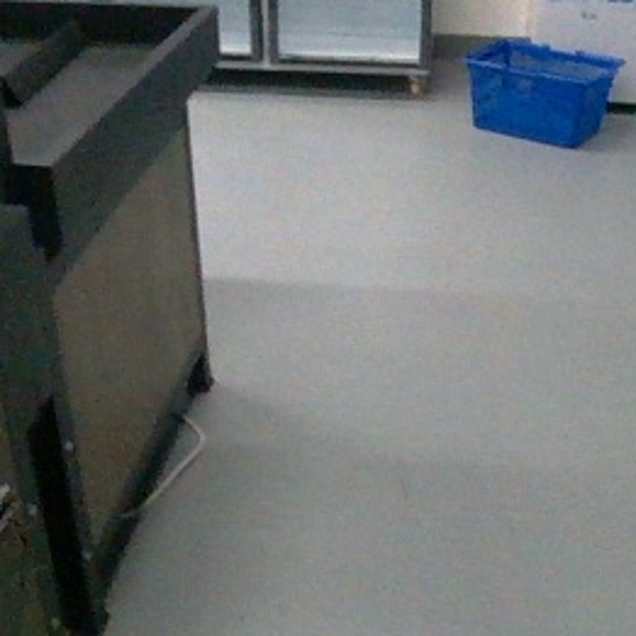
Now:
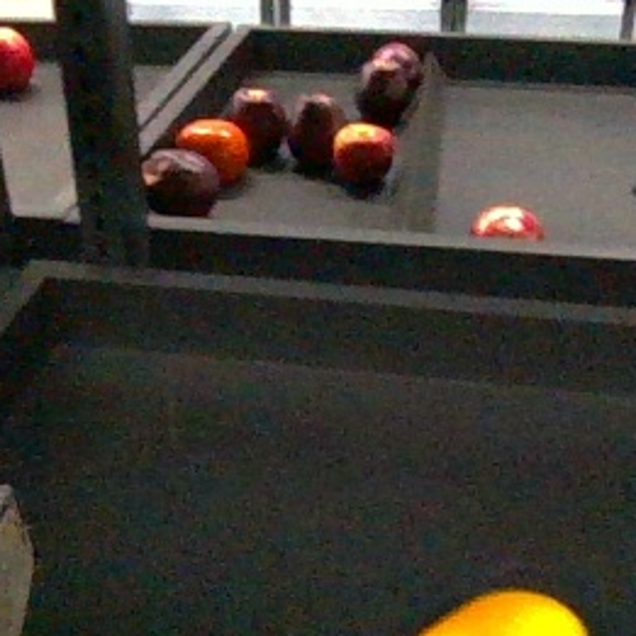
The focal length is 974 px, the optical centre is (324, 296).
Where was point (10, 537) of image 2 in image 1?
on the gripper
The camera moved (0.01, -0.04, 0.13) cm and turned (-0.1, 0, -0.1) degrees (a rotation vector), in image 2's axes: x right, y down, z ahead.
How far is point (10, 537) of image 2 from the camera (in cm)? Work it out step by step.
Match in image 1: it moves with the camera, so can't triangulate
Depth by eye ≈ 9.6 cm
